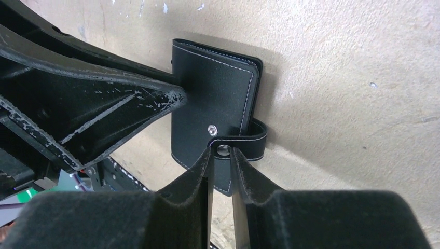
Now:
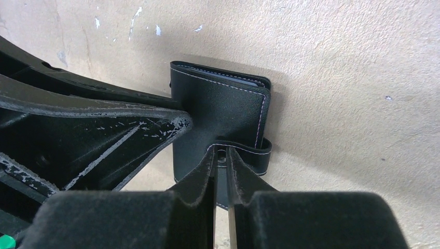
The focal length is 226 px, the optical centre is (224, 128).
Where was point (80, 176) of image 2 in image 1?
[76, 132]
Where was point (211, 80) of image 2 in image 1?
[206, 57]
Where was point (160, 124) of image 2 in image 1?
[154, 95]
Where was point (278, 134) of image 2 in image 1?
[268, 116]
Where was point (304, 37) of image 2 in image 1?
[296, 19]
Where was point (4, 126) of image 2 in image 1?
[10, 77]
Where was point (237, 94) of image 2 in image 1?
[229, 72]
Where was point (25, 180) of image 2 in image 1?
[26, 127]
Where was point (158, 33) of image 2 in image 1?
[165, 11]
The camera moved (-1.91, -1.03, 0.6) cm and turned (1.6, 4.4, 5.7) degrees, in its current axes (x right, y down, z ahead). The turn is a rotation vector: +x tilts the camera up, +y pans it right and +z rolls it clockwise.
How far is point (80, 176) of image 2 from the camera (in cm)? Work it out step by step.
In image 1: (76, 132)
Lens distortion: small
Corrected for the turn = (76, 132) rotated by (-1.6, -4.4, -5.7) degrees = (51, 155)
Disparity in x = 51 - 80 = -29 px
Pixels from centre = 51 - 224 = -173 px
Depth = (focal length * move right - pixels from centre * move ahead) / disparity = (226 * (-1.91) - (-173) * 0.6) / (-29) = (-431.66 - (-103.8)) / (-29) = -327.86 / (-29) = 11.3 cm
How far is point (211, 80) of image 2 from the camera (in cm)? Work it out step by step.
In image 1: (206, 57)
Lens distortion: small
Corrected for the turn = (206, 57) rotated by (-1.6, -4.4, -5.7) degrees = (182, 66)
Disparity in x = 182 - 211 = -29 px
Pixels from centre = 182 - 224 = -42 px
Depth = (focal length * move right - pixels from centre * move ahead) / disparity = (226 * (-1.91) - (-42) * 0.6) / (-29) = (-431.66 - (-25.2)) / (-29) = -406.46 / (-29) = 14.0 cm
